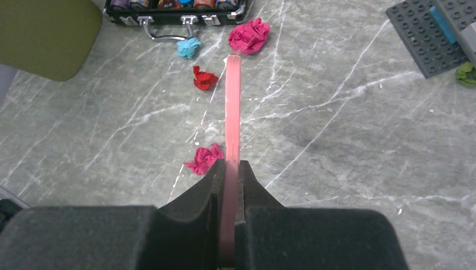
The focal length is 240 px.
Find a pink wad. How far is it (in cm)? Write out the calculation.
Position in the image: (248, 35)
Edge pixels: (236, 26), (263, 44)
Span in the image = √((263 - 236)² + (44 - 26)²) = 32 px
True span ≈ 5.6 cm
Depth = focal length × true span / span in the image = 240 × 5.6 / 32 = 42.0 cm
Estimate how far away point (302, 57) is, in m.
0.414
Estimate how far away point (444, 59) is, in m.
0.351
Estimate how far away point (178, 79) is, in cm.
46.6
